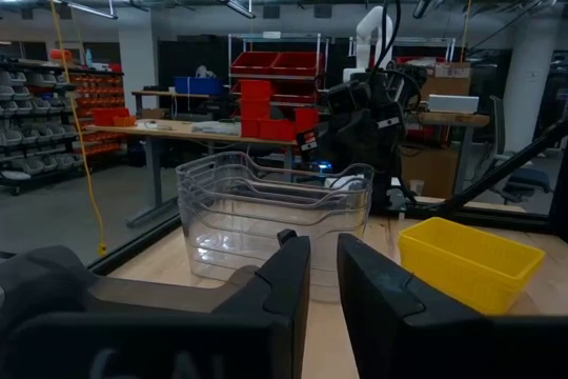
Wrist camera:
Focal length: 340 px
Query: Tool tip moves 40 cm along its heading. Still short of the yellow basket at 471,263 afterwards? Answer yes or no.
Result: No.
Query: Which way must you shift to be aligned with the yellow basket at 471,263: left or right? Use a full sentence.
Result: In the photo, the yellow basket at 471,263 is found to the right of the gripper.
